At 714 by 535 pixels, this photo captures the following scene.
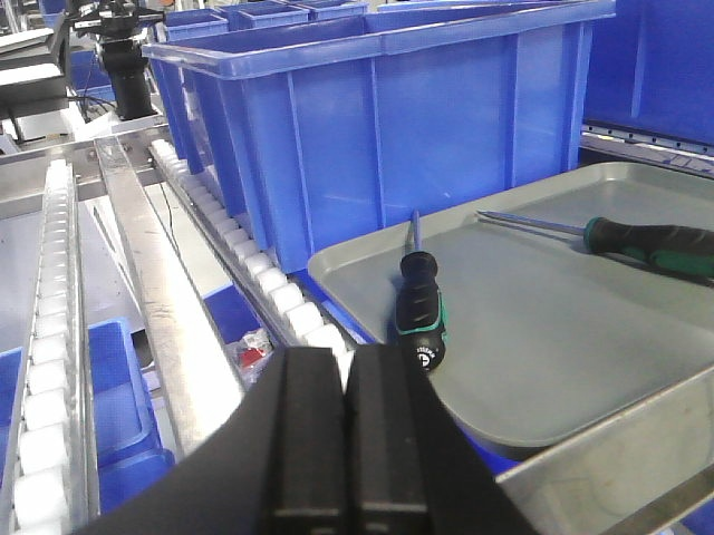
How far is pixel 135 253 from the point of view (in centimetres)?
46.4

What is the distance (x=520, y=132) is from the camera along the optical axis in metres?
0.49

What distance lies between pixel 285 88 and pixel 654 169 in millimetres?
349

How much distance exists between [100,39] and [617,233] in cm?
102.2

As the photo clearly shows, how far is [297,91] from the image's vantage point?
1.280ft

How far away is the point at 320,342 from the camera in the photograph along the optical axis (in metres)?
0.35

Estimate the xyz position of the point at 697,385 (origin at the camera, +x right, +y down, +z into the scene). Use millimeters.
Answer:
(149, 59, 235)

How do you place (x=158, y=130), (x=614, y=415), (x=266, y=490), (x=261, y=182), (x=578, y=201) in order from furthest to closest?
(x=158, y=130) > (x=578, y=201) > (x=261, y=182) > (x=614, y=415) > (x=266, y=490)

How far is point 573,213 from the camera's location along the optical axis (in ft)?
1.55

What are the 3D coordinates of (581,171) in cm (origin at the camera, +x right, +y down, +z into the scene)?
(22.2, -7.0, 52.2)

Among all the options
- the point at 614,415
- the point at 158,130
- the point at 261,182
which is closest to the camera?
the point at 614,415

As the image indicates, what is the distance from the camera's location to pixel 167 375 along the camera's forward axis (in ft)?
1.01

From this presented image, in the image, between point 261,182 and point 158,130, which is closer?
point 261,182

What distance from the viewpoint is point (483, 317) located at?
347 millimetres

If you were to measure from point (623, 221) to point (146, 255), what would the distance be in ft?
1.27

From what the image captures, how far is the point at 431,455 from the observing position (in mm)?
79

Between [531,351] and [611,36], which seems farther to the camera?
[611,36]

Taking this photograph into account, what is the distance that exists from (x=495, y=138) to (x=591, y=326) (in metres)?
0.21

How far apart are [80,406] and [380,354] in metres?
0.30

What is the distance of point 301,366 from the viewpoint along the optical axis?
0.11 m

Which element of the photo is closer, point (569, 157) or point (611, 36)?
point (569, 157)

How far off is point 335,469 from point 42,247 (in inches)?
23.23

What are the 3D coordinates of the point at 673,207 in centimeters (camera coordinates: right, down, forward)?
(27.0, -3.1, 45.8)
